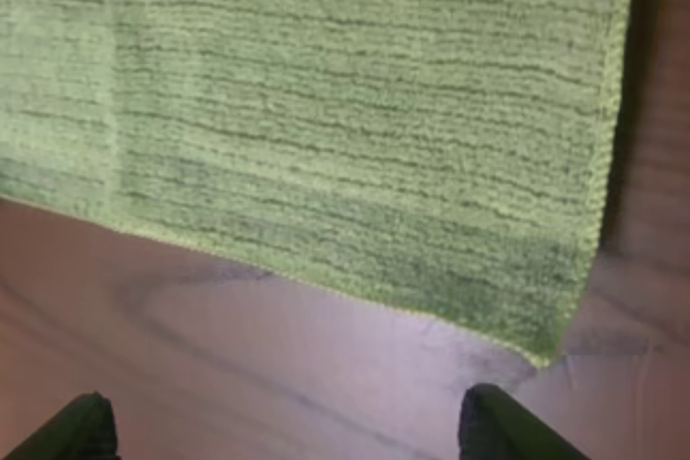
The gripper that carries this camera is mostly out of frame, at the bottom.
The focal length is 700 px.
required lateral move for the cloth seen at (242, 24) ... left
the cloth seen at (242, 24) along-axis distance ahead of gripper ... 0.14 m
